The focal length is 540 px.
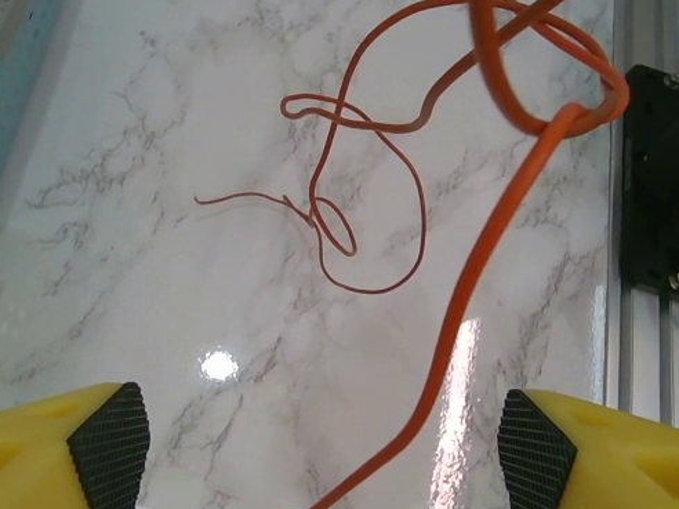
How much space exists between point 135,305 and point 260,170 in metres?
0.115

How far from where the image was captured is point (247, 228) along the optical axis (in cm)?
33.2

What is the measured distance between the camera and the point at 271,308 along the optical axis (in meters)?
0.318

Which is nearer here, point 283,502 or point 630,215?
point 283,502

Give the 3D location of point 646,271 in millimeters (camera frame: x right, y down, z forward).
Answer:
(211, 11, 375)

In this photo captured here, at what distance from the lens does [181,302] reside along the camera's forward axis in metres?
0.307

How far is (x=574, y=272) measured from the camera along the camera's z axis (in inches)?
14.69

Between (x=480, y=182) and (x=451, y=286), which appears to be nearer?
(x=451, y=286)

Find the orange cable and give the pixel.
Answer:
(454, 320)

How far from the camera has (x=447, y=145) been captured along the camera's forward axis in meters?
0.388

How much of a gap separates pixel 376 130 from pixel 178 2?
172 millimetres

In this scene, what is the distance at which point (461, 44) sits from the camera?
1.401 ft

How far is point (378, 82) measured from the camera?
0.395m

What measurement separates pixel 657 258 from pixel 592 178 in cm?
7.3

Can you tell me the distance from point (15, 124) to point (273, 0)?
204 millimetres

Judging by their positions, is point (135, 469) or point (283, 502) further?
point (283, 502)

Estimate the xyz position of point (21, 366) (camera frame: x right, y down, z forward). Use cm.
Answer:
(-16.8, 5.9, 27.7)

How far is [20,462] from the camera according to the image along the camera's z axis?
65 millimetres
